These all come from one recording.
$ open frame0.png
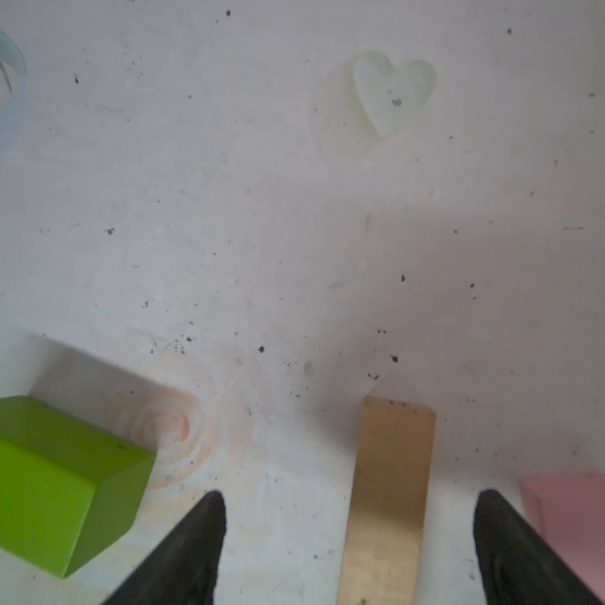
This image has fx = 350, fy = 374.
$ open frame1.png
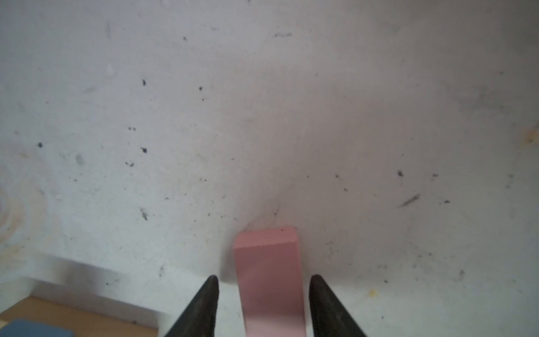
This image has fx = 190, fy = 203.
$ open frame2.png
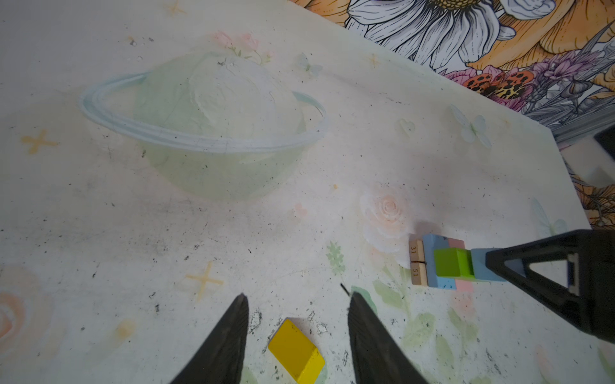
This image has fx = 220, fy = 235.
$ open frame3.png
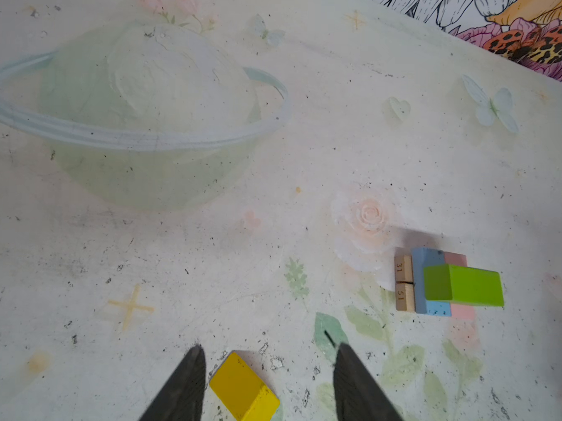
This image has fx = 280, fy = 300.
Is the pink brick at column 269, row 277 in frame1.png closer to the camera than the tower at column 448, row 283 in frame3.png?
Yes.
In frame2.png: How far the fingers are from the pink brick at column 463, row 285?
~0.277 m.
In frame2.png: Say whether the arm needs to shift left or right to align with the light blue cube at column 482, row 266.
Right.
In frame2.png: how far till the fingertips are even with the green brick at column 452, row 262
~0.115 m.
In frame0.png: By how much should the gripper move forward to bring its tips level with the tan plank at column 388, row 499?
~0.015 m.
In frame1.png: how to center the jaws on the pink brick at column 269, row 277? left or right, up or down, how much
0.004 m to the right, then 0.012 m up.
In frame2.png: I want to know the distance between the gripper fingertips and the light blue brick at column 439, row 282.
~0.238 m.
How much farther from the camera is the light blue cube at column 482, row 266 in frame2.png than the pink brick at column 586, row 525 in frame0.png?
0.115 m.
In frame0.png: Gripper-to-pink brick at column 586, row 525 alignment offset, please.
0.075 m to the right, then 0.018 m down.
